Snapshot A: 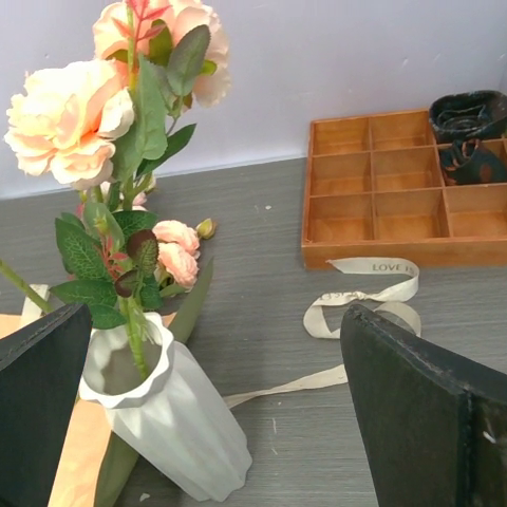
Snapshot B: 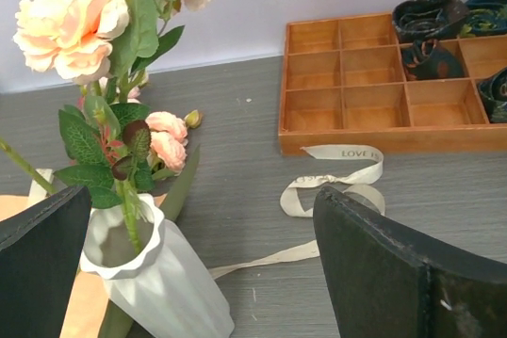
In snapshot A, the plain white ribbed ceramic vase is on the left.
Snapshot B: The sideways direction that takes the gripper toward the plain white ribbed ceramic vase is left.
